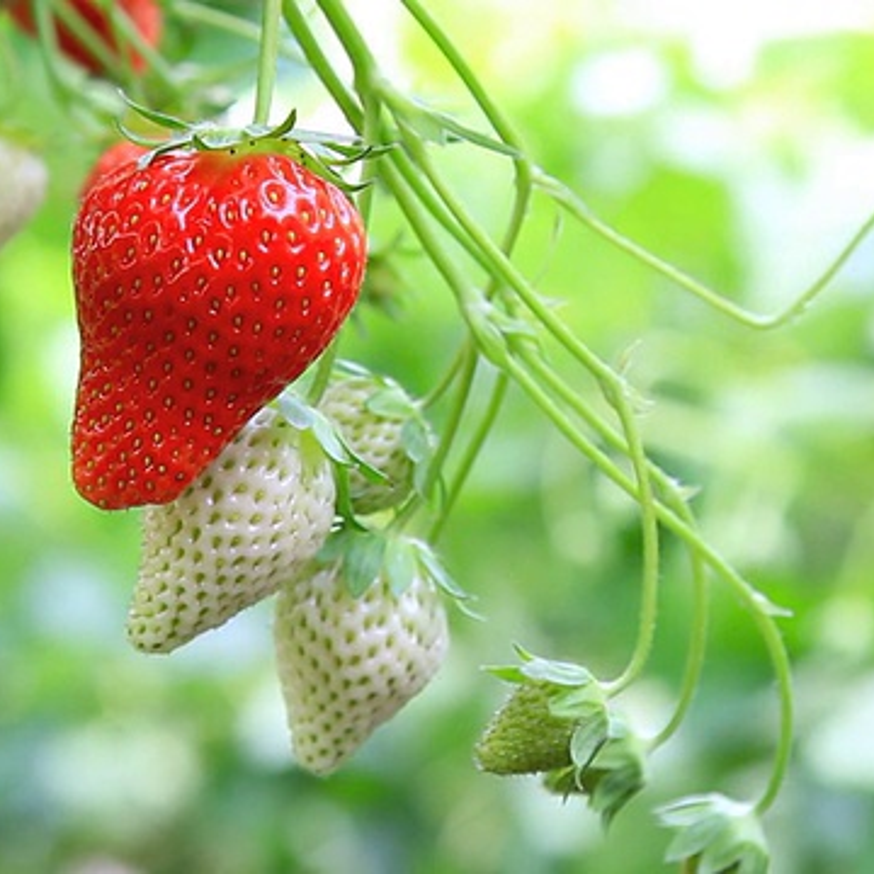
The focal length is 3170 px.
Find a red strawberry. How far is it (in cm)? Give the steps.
Location: (200, 309)
Edges: (88, 498), (287, 144)
Size in pixels = √((287 − 88)² + (498 − 144)²) = 406 px
True size ≈ 5.0 cm
Depth = focal length × true size / size in pixels = 3170 × 5.0 / 406 = 39.0 cm
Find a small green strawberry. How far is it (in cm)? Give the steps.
Location: (231, 535)
Edges: (132, 644), (314, 443)
Size in pixels = √((314 − 132)² + (644 − 443)²) = 271 px
True size ≈ 3.5 cm
Depth = focal length × true size / size in pixels = 3170 × 3.5 / 271 = 40.9 cm
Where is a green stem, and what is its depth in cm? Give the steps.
Location: (620, 481)
Edges: (387, 171), (790, 753)
Size in pixels = √((790 − 387)² + (753 − 171)²) = 708 px
True size ≈ 8.9 cm
Depth = focal length × true size / size in pixels = 3170 × 8.9 / 708 = 39.8 cm
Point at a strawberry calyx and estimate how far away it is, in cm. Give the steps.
Location: (258, 142)
Edges: (117, 125), (387, 149)
Size in pixels = √((387 − 117)² + (149 − 125)²) = 271 px
True size ≈ 3.3 cm
Depth = focal length × true size / size in pixels = 3170 × 3.3 / 271 = 38.6 cm
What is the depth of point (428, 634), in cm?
43.1
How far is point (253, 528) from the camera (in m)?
0.40
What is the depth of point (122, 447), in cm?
39.8
